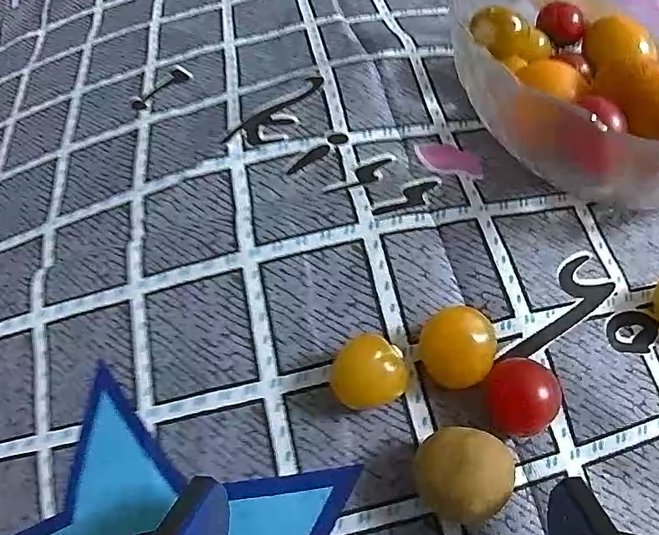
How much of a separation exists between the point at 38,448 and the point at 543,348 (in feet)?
0.530

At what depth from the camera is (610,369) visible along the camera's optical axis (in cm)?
13.8

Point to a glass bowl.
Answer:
(616,169)

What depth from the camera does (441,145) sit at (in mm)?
187

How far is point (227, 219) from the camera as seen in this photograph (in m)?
0.174

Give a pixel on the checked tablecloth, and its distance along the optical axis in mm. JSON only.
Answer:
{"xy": [298, 244], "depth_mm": 166}

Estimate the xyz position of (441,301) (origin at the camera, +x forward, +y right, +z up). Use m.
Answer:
(0.153, 0.034, -0.010)

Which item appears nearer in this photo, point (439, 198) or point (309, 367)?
point (309, 367)

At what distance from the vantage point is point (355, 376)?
13.0 centimetres

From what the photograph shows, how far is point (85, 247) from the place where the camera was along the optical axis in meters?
0.175

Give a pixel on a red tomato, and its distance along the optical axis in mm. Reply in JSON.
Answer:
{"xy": [522, 396], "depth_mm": 122}

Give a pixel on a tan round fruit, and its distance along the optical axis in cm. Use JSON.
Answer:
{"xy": [463, 474], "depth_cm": 10.9}

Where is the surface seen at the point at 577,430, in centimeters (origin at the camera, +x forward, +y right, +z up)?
(13.0, 7.1, -4.5)

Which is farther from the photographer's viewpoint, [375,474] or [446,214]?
[446,214]

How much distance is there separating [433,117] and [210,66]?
0.105 m

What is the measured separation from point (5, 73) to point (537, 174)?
290 millimetres

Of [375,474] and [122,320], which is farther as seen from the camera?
[122,320]

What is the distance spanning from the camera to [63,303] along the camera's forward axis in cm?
16.4

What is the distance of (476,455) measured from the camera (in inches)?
4.35

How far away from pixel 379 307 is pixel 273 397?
1.63 inches

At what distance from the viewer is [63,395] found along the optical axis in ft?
0.485
